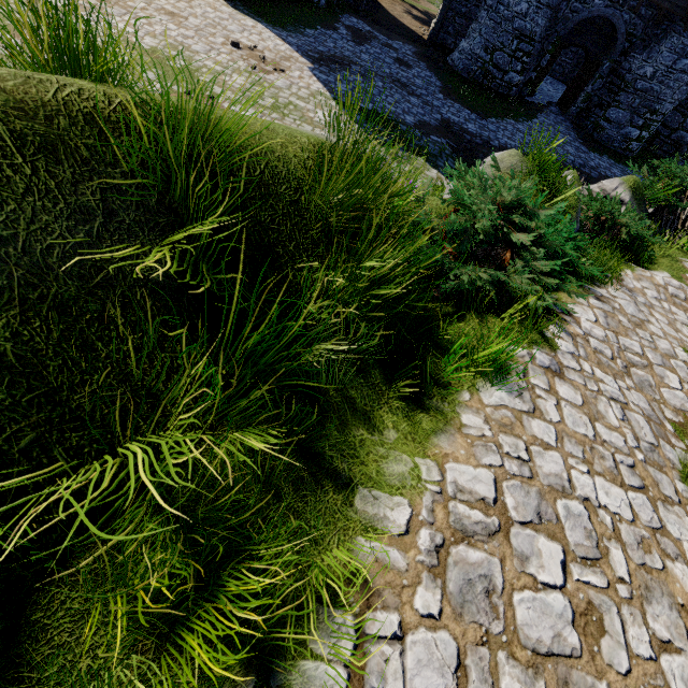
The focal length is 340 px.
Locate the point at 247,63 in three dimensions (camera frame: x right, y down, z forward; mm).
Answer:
(-3221, -9374, 11516)

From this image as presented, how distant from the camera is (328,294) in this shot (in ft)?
9.27

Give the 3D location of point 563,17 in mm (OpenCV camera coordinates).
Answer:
(11084, -16449, 17344)

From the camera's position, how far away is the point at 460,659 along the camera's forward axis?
5.90 ft

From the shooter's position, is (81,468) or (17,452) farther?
(81,468)

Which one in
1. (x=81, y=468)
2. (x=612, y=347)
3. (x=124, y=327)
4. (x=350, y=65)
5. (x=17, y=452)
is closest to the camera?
(x=17, y=452)

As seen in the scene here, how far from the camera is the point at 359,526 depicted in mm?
2123

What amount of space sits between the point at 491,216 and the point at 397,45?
2089 cm

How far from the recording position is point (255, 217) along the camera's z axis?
267cm

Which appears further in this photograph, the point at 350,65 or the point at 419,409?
the point at 350,65

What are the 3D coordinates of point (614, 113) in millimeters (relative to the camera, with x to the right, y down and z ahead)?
(14970, -12767, 19047)

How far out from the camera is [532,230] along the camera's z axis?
5398 millimetres

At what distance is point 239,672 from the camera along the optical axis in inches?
63.4

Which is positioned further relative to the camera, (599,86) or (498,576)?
(599,86)

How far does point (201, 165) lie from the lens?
2.44 m

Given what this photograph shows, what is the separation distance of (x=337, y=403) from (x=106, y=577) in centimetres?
161

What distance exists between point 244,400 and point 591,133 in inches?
1038

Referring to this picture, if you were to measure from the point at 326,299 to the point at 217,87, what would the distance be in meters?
10.7

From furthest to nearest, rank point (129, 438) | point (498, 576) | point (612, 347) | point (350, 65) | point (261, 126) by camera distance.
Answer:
point (350, 65) → point (612, 347) → point (261, 126) → point (498, 576) → point (129, 438)

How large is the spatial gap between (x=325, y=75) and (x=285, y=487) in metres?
15.2

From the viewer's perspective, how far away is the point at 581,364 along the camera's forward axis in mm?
3863

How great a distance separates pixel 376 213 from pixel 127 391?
2428 mm

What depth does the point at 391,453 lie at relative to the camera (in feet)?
8.31
